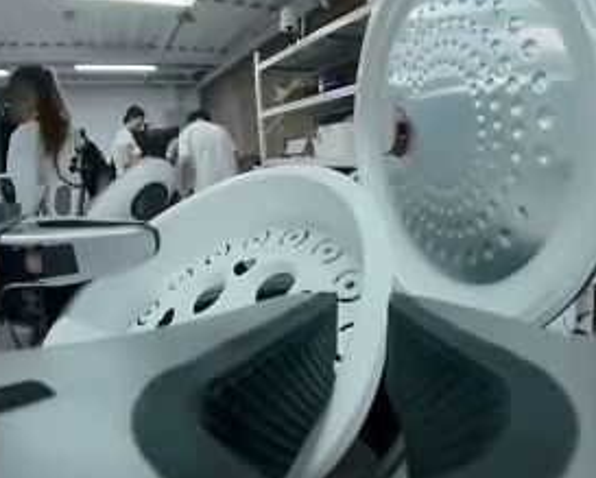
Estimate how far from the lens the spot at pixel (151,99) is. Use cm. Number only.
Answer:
511
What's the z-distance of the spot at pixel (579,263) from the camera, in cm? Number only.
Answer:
10
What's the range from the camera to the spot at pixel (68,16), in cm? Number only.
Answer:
294
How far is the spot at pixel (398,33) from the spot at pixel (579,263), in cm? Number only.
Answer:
22
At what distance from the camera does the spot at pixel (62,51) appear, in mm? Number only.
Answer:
3783
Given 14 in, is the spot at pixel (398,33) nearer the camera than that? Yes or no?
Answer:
yes
